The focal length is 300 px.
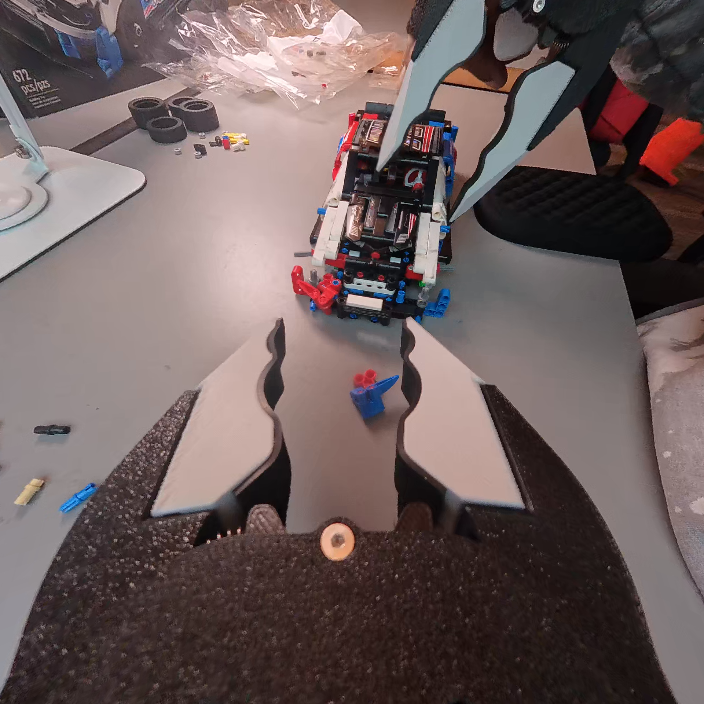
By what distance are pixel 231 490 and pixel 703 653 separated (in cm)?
22.0

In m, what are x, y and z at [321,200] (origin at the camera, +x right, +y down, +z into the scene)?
(-0.033, -0.162, 0.315)

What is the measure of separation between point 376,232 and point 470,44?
11.3cm

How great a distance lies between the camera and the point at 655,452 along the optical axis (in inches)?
7.10

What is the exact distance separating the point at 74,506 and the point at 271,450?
0.502ft

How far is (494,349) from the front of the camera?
21.8 cm

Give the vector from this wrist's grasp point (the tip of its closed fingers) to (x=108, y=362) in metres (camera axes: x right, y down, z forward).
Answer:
(-0.164, 0.021, 0.046)

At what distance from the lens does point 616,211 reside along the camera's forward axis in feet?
0.949

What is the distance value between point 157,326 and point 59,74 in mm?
457

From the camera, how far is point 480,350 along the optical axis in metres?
0.218

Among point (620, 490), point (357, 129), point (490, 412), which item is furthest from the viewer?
point (357, 129)

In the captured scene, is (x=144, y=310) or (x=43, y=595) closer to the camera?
(x=43, y=595)

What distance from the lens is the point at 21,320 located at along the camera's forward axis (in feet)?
0.700

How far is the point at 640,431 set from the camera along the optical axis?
0.187m

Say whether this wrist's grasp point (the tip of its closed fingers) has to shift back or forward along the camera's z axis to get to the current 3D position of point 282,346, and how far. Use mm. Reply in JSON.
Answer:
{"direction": "back", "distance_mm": 36}

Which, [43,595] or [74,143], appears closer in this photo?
[43,595]

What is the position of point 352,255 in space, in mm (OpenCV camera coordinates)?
(1, -71, 215)

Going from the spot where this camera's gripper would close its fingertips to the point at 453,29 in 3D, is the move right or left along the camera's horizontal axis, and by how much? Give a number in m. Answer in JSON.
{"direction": "right", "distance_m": 0.058}

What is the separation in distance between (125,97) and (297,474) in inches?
24.04

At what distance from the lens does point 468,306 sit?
0.241 m

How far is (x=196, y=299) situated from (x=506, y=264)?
0.270 m

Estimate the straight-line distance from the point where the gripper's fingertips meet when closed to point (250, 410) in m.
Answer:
0.081

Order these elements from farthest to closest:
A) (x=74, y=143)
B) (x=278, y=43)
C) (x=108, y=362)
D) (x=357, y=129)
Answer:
(x=278, y=43) > (x=74, y=143) > (x=357, y=129) > (x=108, y=362)

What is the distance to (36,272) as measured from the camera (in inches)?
9.46

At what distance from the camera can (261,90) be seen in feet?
1.457

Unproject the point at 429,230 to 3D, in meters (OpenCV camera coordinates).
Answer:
(0.057, -0.089, 0.217)

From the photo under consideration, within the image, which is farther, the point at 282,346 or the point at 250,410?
the point at 282,346
